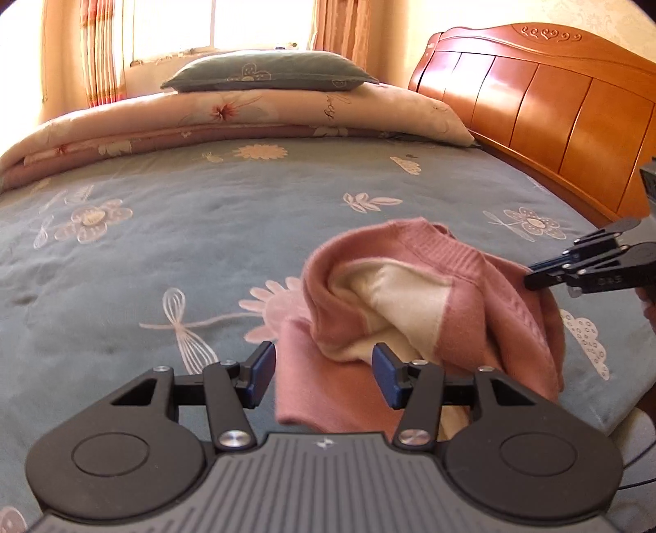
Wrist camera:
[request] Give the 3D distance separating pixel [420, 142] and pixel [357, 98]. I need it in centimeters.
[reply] 28.6 centimeters
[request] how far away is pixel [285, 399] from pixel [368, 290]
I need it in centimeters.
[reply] 9.2 centimeters
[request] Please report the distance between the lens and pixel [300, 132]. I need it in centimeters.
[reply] 90.6 centimeters
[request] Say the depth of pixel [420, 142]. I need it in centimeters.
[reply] 100.6 centimeters
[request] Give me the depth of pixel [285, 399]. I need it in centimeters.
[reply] 17.4 centimeters
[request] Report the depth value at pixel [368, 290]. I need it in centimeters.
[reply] 20.9 centimeters
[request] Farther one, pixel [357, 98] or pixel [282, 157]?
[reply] pixel [357, 98]
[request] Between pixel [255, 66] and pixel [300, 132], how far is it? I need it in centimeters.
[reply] 28.7 centimeters
